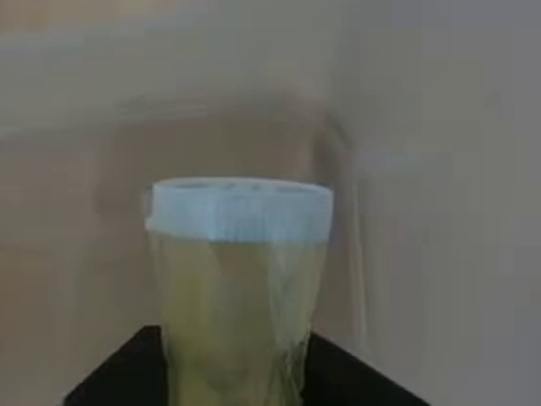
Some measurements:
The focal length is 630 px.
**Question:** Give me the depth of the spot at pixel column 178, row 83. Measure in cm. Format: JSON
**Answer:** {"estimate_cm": 12.9}

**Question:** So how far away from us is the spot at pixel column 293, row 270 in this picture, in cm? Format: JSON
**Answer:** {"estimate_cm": 9.2}

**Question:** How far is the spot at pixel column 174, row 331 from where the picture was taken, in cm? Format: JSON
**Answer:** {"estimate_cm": 9.3}

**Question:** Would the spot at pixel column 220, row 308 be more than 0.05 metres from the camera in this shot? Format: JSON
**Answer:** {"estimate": true}

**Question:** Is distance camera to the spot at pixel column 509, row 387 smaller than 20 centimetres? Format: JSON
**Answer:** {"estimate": true}

